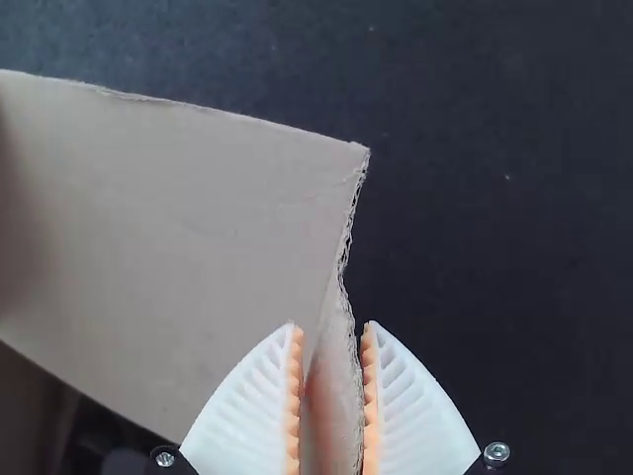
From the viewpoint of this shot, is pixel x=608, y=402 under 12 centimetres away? nope
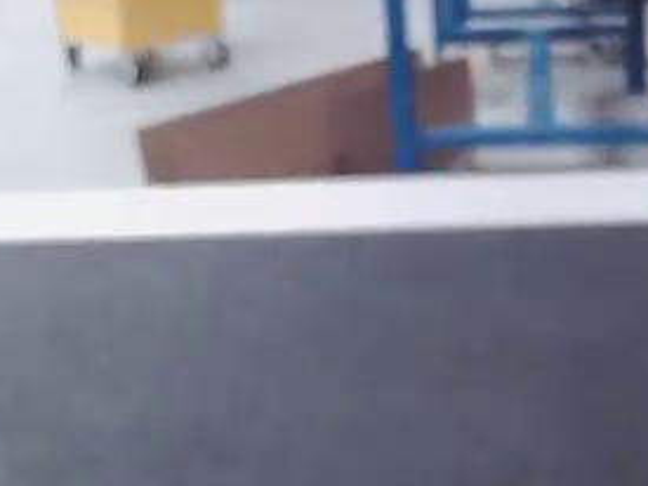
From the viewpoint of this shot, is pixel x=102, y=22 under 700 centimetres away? yep
